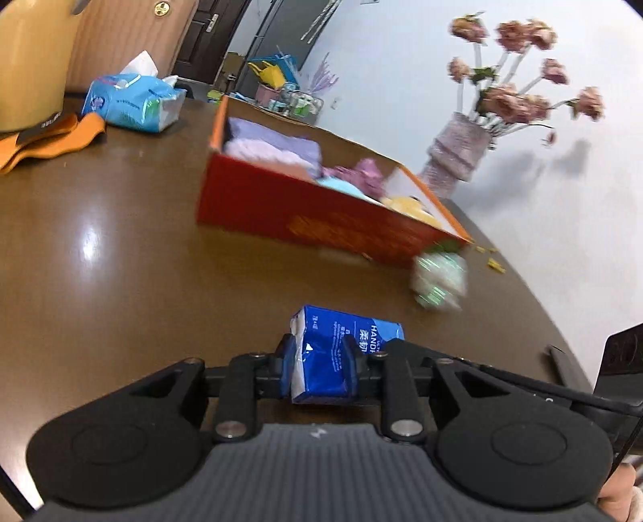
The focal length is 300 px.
the surface at (263, 76) distance from lens (centimeters)	222.7
estimated depth of the brown wooden table at pixel (121, 241) (centimeters)	18.9
farther target (the yellow plush toy at pixel (410, 205), the open red box at pixel (322, 217))	yellow plush toy
viewer distance to the soft tissue packet at pixel (133, 100) (centimeters)	28.6
Euclidean distance the surface at (263, 76) to the open red box at pixel (322, 217) (centimeters)	260.8
